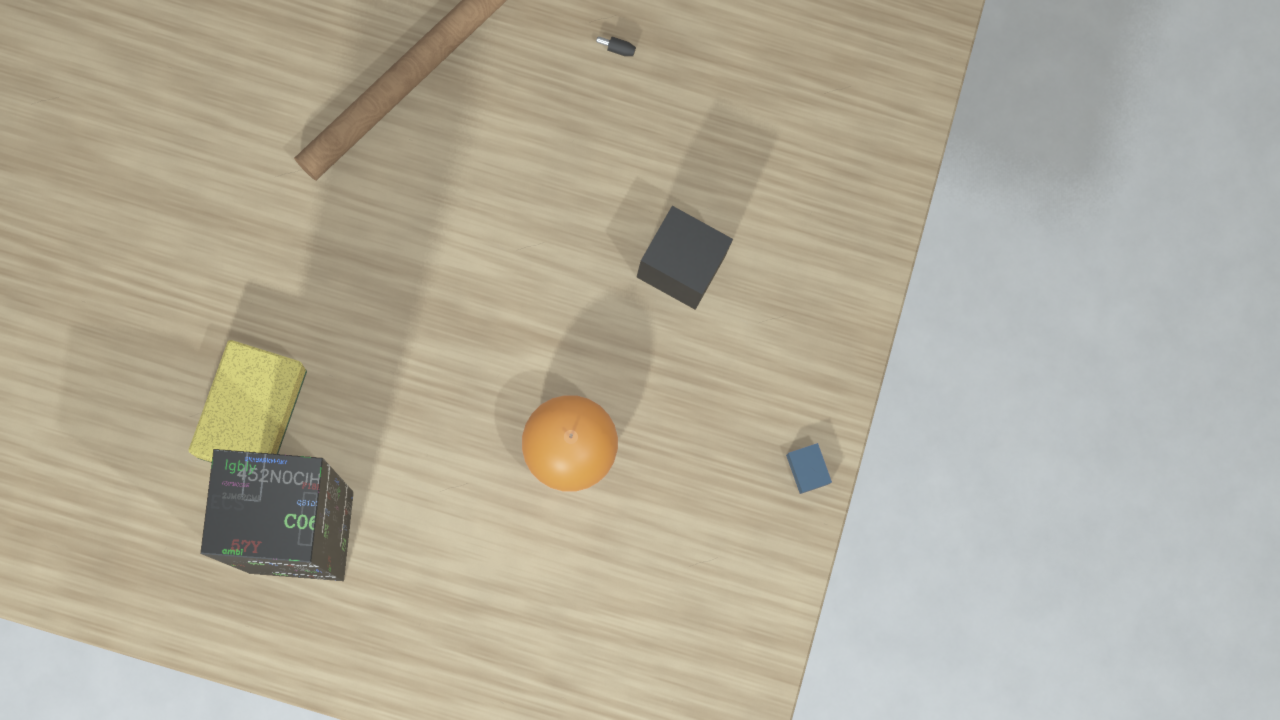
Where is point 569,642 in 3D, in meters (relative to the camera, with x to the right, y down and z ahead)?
(-0.054, 0.216, 1.310)

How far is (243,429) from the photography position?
50.85 inches

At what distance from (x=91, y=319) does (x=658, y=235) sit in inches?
17.55

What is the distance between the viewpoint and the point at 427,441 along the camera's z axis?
1.332 metres

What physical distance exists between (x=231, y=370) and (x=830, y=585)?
0.950 metres

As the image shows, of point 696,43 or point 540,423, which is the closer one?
point 540,423

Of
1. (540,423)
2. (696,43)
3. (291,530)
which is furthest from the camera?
(696,43)

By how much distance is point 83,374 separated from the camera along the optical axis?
132.5cm

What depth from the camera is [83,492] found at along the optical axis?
1308mm

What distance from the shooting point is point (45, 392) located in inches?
51.98

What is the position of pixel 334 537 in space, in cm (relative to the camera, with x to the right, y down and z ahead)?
(-21.8, 12.7, 122.3)

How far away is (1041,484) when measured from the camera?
2.078 m

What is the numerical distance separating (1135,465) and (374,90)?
1.148 metres

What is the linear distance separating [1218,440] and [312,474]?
1.348m

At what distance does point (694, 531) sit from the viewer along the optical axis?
133.2cm

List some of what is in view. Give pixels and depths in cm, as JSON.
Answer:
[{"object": "box", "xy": [277, 515], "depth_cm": 111.5}, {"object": "sponge", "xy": [248, 402], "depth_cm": 129.6}]

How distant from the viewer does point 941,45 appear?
4.659 feet

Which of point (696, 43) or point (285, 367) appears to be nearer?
point (285, 367)
